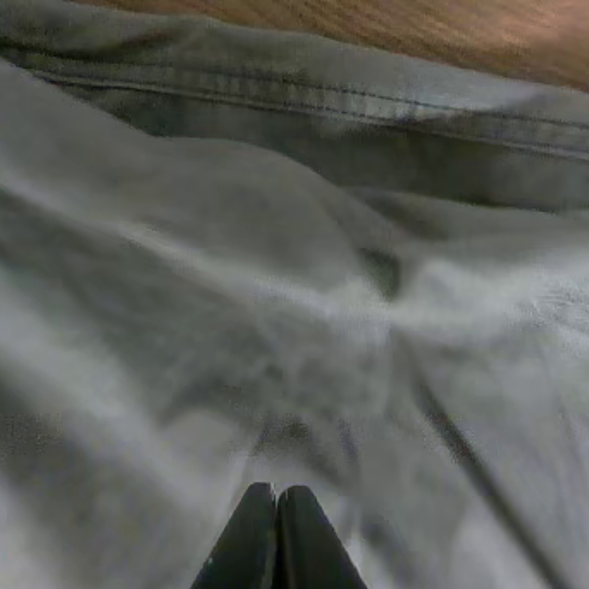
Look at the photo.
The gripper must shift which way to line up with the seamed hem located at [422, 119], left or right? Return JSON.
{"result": "right"}
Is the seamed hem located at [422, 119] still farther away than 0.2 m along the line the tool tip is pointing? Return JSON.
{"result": false}
